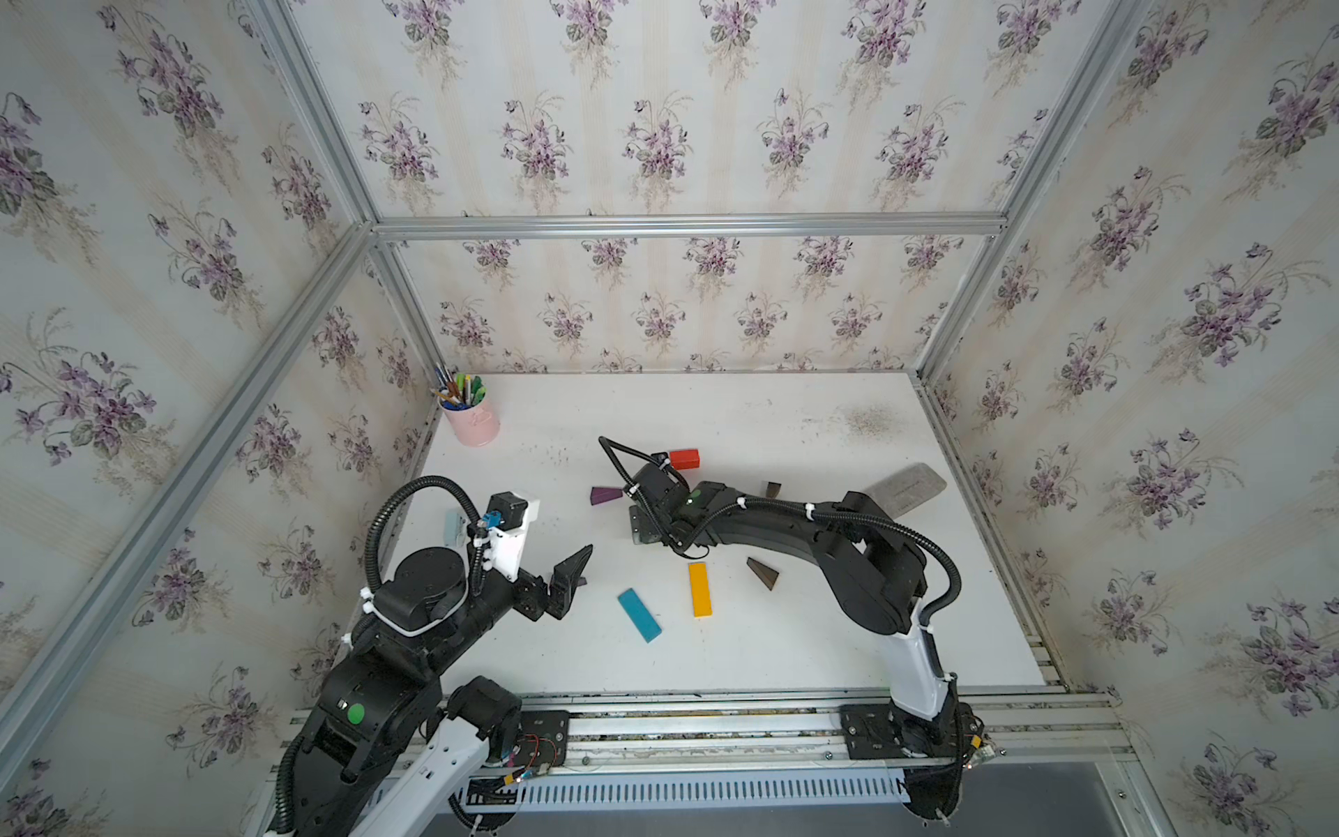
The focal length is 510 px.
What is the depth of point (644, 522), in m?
0.841
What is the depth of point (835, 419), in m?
1.144
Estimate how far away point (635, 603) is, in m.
0.863
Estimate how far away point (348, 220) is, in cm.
90.5
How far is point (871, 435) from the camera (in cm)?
111.4
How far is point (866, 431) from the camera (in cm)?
112.5
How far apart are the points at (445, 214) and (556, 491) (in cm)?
56.8
